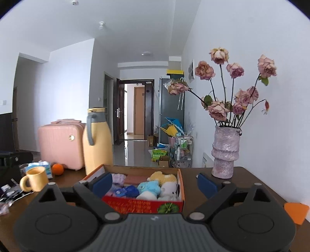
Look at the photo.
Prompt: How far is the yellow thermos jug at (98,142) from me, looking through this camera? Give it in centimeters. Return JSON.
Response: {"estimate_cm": 57.4}

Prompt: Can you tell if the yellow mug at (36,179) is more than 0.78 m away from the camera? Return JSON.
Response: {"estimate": false}

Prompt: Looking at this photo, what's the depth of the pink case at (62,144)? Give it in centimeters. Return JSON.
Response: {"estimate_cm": 61.7}

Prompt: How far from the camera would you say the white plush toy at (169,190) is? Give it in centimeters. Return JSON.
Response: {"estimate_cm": 44.9}

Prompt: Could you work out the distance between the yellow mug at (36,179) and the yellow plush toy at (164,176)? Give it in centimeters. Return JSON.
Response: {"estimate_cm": 51.4}

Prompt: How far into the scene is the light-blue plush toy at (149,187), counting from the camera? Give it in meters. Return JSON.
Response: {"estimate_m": 0.466}

